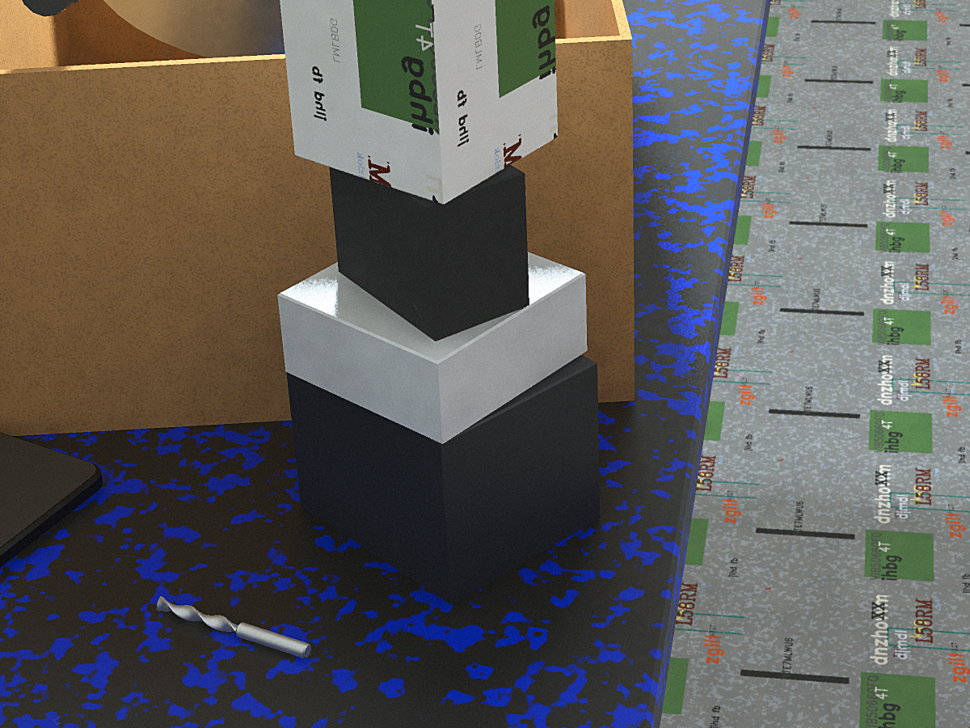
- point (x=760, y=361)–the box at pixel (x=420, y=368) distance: 71.4 in
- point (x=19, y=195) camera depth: 34.1 in
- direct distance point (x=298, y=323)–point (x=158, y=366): 5.3 in
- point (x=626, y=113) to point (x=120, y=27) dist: 19.2 in
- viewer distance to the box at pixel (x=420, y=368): 29.9 in
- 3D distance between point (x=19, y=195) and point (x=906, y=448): 64.9 in
